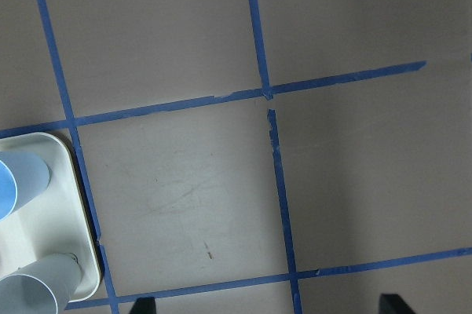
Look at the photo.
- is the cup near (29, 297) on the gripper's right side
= No
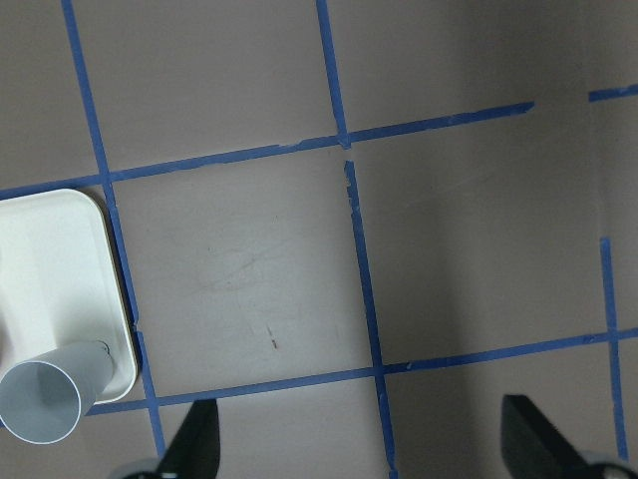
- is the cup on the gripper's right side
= No
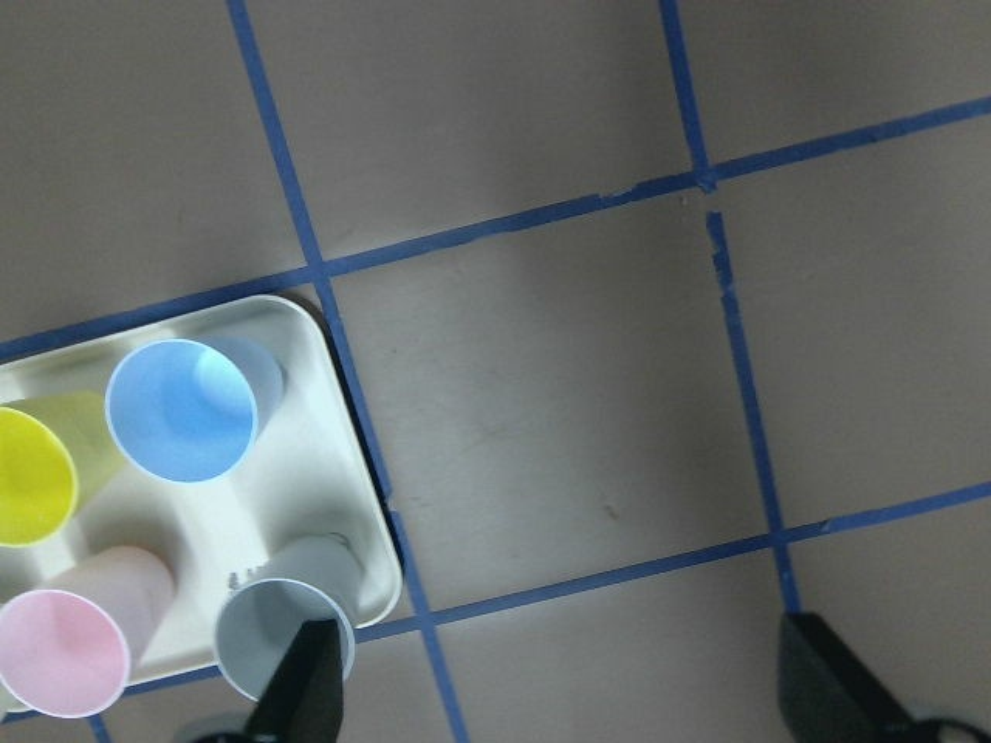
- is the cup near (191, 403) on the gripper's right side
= No
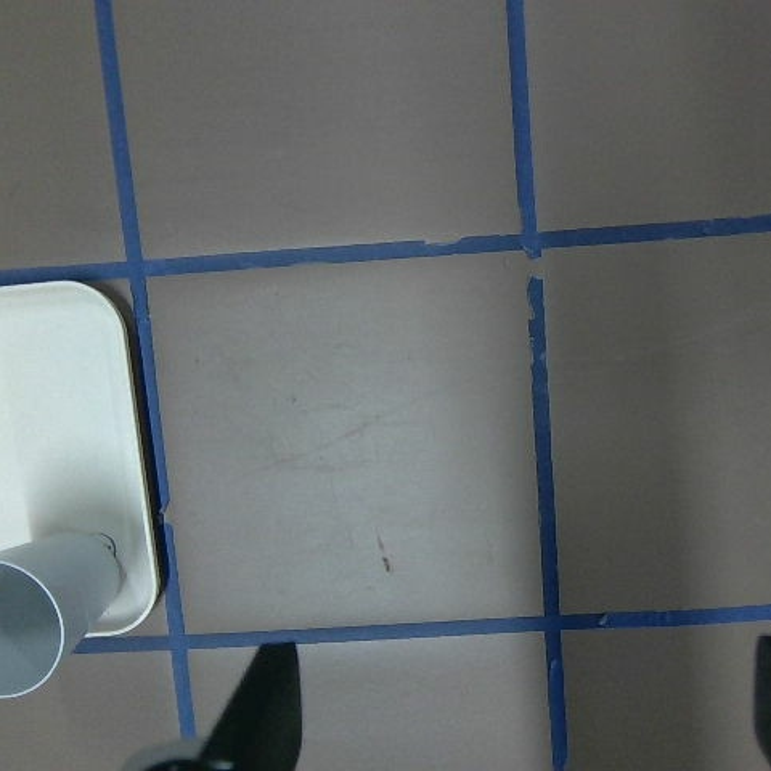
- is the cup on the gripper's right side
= No
